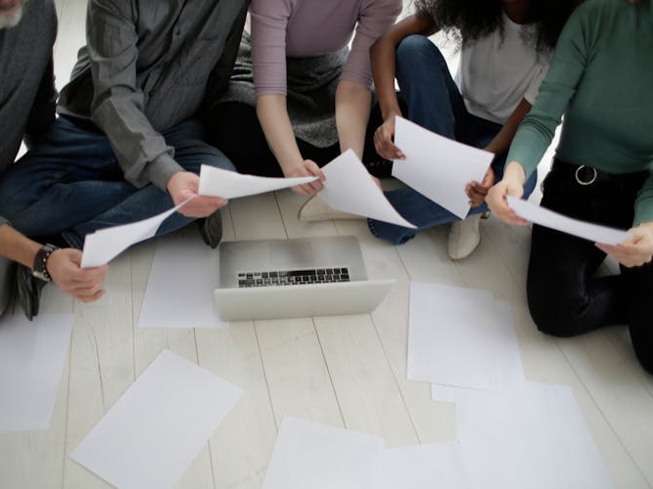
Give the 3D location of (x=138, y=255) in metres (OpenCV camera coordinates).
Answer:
(-0.47, 0.03, 1.43)

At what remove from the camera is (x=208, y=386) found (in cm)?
118

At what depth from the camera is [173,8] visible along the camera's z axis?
4.06 ft

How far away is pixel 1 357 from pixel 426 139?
99cm

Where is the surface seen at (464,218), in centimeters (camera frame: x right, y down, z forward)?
(33, -6, 137)

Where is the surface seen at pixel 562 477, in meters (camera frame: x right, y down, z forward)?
(0.46, 0.45, 1.13)

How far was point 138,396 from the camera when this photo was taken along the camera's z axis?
1.14 metres

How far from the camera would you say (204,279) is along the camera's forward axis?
4.54ft

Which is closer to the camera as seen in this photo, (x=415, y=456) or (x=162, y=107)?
(x=415, y=456)

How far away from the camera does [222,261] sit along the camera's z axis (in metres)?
1.40

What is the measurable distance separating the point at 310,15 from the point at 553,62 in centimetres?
57

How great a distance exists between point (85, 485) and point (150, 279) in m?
0.50

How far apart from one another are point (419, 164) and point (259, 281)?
1.49 ft

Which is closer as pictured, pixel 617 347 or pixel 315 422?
pixel 315 422

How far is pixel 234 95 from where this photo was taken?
1509 millimetres

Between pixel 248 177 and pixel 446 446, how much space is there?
2.15 feet

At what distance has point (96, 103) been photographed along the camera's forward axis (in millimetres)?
1208

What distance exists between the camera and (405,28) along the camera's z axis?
147cm

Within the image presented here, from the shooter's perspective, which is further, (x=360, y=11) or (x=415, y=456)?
(x=360, y=11)

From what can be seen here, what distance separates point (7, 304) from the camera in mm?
1266

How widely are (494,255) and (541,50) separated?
529 mm
